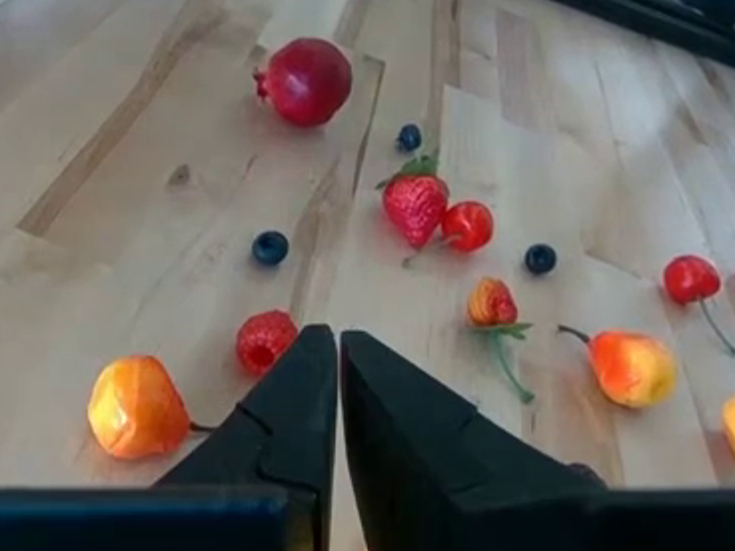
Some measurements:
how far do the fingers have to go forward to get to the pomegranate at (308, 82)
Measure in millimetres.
Roughly 266 mm ahead of the tips.
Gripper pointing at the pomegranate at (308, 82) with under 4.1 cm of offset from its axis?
Yep.
